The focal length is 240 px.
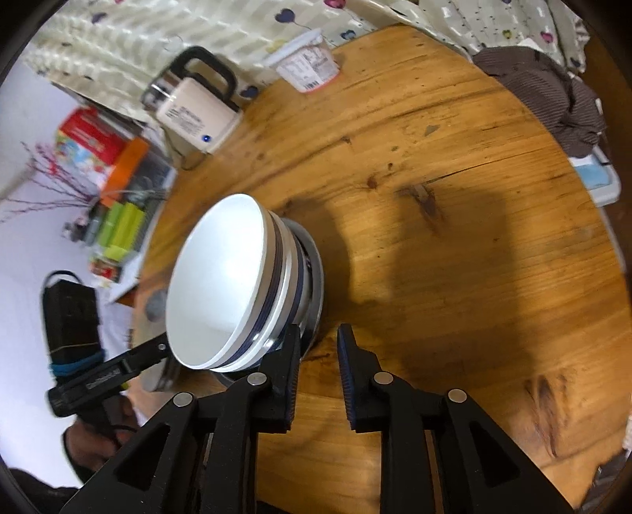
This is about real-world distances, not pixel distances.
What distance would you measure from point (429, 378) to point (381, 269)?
0.08 metres

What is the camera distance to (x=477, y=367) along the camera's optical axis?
0.10 m

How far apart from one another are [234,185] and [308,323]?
0.28m

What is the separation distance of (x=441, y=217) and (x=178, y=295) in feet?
0.65

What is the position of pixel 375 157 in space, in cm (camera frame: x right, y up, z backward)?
(5.4, 9.9, -19.7)

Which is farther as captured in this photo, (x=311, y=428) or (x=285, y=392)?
(x=311, y=428)

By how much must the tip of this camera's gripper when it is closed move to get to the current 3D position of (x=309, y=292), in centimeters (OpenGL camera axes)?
(-0.4, 2.3, -0.6)

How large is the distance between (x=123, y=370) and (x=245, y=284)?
11.6 centimetres

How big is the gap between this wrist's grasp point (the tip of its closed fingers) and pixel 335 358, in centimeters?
3.7

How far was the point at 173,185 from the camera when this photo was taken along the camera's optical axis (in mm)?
612

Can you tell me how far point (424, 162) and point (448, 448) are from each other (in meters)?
0.19

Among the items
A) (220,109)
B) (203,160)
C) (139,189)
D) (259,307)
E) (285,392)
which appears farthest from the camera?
(139,189)

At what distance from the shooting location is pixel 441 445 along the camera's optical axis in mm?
54

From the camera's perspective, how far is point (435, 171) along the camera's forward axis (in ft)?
0.52

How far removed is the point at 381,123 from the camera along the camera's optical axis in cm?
20.9

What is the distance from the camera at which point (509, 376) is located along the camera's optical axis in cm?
8.9

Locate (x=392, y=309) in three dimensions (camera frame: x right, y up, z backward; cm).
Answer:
(4.8, -2.6, -14.5)

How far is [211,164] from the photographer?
1.487ft

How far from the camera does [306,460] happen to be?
0.13 metres

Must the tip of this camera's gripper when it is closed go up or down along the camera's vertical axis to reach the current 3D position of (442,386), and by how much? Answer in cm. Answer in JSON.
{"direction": "down", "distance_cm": 2.9}

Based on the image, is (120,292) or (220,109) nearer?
(220,109)

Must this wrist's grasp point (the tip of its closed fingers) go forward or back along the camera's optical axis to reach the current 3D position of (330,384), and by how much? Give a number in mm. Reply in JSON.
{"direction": "forward", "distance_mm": 20}

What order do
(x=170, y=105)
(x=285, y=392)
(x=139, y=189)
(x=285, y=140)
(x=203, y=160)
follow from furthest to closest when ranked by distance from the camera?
1. (x=139, y=189)
2. (x=203, y=160)
3. (x=170, y=105)
4. (x=285, y=140)
5. (x=285, y=392)

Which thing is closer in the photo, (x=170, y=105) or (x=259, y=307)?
(x=259, y=307)

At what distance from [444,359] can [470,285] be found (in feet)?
0.15

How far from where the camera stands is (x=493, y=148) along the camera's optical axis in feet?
0.43

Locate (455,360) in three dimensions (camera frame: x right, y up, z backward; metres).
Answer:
(0.077, -0.051, -0.111)
